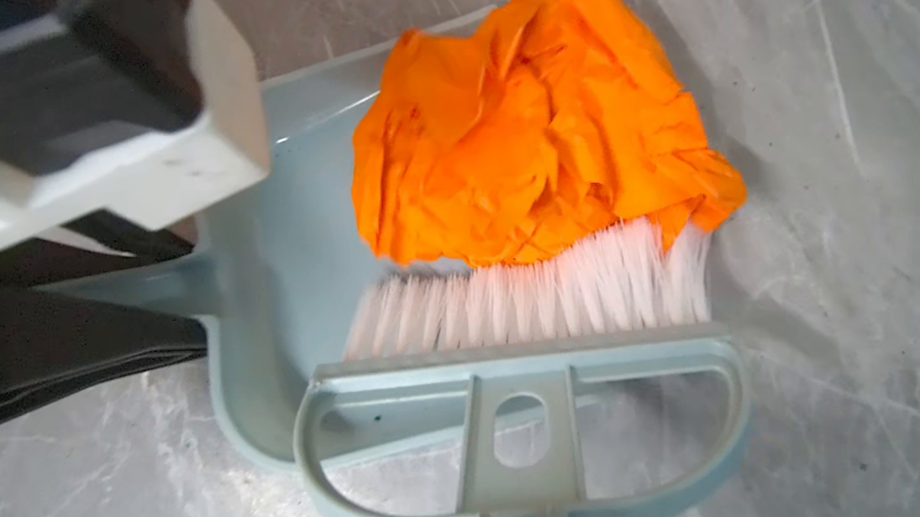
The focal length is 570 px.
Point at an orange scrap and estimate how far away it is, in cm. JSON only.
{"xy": [529, 135], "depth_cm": 17.2}
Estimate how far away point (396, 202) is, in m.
0.18
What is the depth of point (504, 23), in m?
0.18
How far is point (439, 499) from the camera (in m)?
0.18
